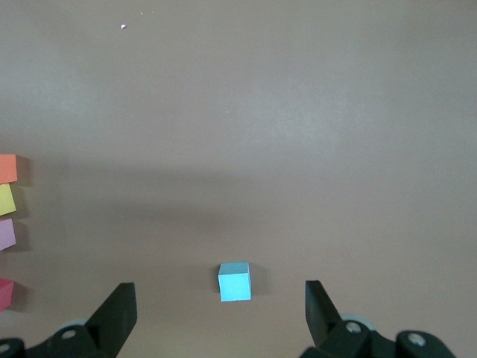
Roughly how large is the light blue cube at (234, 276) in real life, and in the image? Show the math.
Actual size ≈ 7.5 cm
Endpoints: (233, 263), (236, 300)
Size in the image = √((236 − 233)² + (300 − 263)²) = 37 px
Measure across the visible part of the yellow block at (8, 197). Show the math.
Actual size ≈ 6.4 cm
Endpoints: (8, 183), (8, 212)
Size in the image = 212 − 183 = 29 px
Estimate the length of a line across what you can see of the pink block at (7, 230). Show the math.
Actual size ≈ 6.2 cm
Endpoints: (7, 219), (7, 247)
Size in the image = 247 − 219 = 28 px
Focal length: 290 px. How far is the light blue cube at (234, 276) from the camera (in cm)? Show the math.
Depth = focal length × actual size ÷ size in the image = 290 × 7.5 ÷ 37 = 58.8 cm
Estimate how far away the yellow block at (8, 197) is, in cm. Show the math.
Depth = focal length × actual size ÷ size in the image = 290 × 6.4 ÷ 29 = 64.0 cm
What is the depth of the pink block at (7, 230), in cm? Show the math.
Depth = focal length × actual size ÷ size in the image = 290 × 6.2 ÷ 28 = 64.2 cm
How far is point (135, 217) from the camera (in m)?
0.631
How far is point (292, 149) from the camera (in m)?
0.599
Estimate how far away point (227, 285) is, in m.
0.584
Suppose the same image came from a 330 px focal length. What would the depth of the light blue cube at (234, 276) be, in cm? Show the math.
Depth = focal length × actual size ÷ size in the image = 330 × 7.5 ÷ 37 = 66.9 cm
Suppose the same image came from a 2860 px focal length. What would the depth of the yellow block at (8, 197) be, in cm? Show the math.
Depth = focal length × actual size ÷ size in the image = 2860 × 6.4 ÷ 29 = 631.2 cm
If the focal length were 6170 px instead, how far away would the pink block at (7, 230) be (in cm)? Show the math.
Depth = focal length × actual size ÷ size in the image = 6170 × 6.2 ÷ 28 = 1366.2 cm
